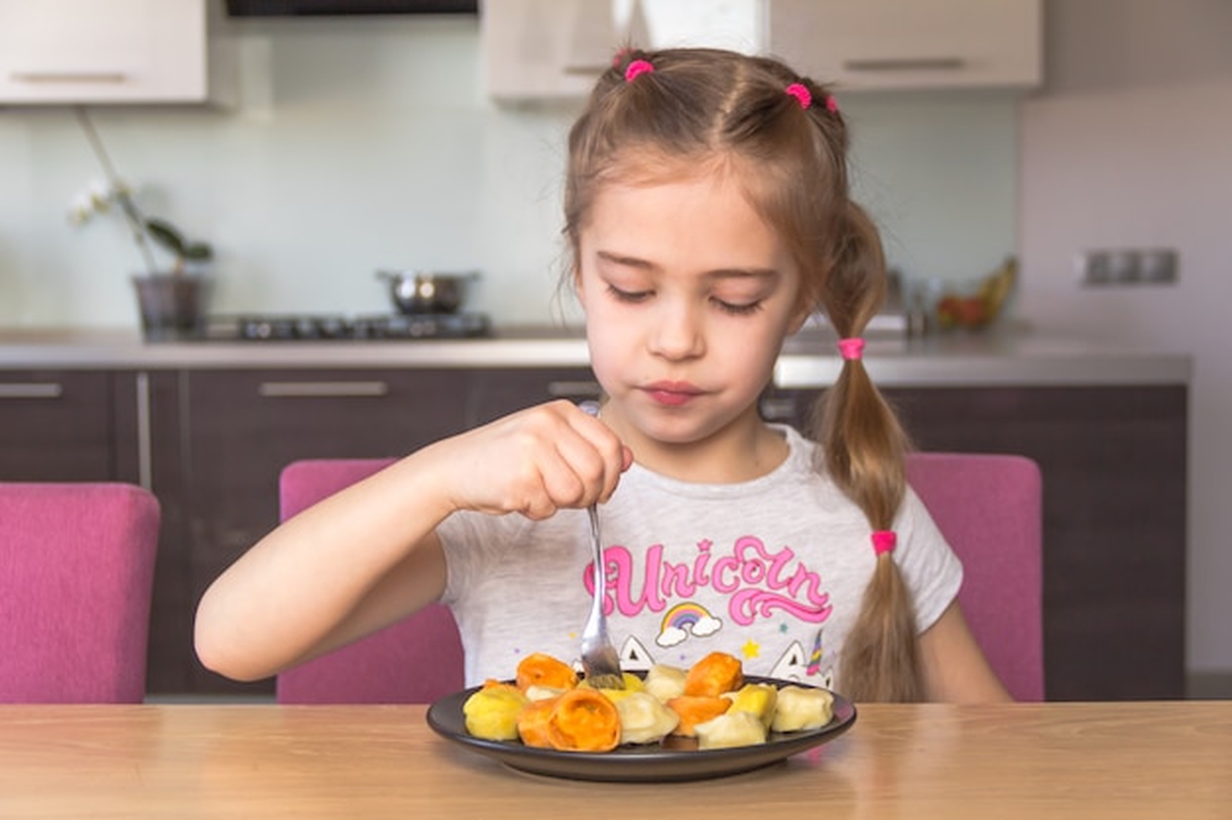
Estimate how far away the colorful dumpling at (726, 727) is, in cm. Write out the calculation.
Edge pixels: (695, 733), (766, 726)
True span ≈ 3.6 cm
Span in pixels = √((766 − 695)² + (733 − 726)²) = 71 px
Focal length ≈ 1720 px
Distance = focal length × true span / span in pixels = 1720 × 3.6 / 71 = 87.2 cm
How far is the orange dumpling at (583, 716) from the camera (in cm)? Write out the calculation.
Edge pixels: (546, 726), (621, 726)
True span ≈ 3.7 cm
Span in pixels = 621 − 546 = 75 px
Distance = focal length × true span / span in pixels = 1720 × 3.7 / 75 = 84.9 cm
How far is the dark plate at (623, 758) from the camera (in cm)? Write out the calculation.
Edge pixels: (426, 720), (850, 728)
True span ≈ 20.5 cm
Span in pixels = √((850 − 426)² + (728 − 720)²) = 424 px
Distance = focal length × true span / span in pixels = 1720 × 20.5 / 424 = 83.2 cm
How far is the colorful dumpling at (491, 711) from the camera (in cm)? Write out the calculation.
Edge pixels: (464, 703), (527, 703)
True span ≈ 3.2 cm
Span in pixels = 527 − 464 = 63 px
Distance = focal length × true span / span in pixels = 1720 × 3.2 / 63 = 87.4 cm
